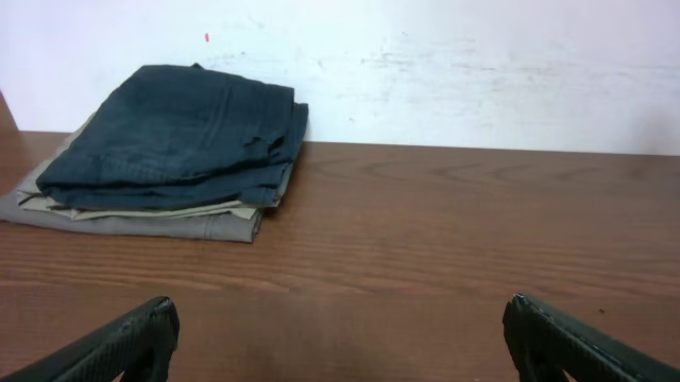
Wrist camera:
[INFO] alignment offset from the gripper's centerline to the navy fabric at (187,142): left: 18 cm; down: 5 cm
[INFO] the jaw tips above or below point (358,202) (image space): below
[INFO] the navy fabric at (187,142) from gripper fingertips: 37 cm
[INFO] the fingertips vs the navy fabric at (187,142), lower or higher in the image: lower
